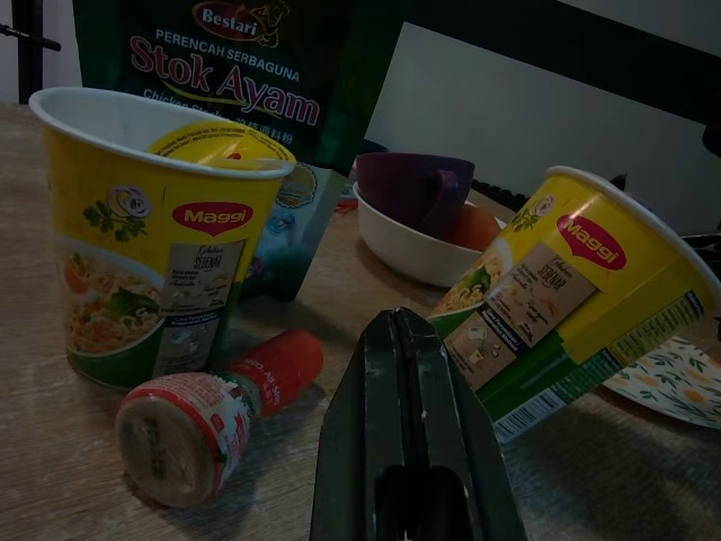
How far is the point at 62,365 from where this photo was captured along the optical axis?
185mm

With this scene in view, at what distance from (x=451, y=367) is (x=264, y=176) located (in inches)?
4.08

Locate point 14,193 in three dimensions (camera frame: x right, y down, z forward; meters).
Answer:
(-0.231, -0.053, 0.292)

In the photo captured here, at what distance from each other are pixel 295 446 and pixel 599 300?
13.5cm

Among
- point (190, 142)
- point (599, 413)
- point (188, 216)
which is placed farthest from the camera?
point (599, 413)

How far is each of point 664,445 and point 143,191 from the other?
12.31 inches

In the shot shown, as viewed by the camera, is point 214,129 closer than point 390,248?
Yes

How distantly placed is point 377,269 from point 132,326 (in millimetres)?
224

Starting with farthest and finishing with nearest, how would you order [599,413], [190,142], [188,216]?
1. [599,413]
2. [190,142]
3. [188,216]

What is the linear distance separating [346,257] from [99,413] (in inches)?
8.85

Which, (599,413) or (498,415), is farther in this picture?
(599,413)

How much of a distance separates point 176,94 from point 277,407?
156 mm

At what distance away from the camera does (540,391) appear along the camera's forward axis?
187 mm

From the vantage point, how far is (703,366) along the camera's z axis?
0.382 meters

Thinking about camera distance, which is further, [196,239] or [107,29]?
[107,29]

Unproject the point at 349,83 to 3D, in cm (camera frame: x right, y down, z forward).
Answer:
(-0.8, -9.1, 21.6)

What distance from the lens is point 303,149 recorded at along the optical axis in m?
0.229

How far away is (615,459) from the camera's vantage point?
0.251 m

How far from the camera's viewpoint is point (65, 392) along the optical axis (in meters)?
0.175

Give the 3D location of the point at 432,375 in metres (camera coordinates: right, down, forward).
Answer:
(0.011, 0.017, 0.078)

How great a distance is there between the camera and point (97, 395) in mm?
179

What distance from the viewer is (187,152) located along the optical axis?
0.194 metres

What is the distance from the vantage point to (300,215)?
246mm
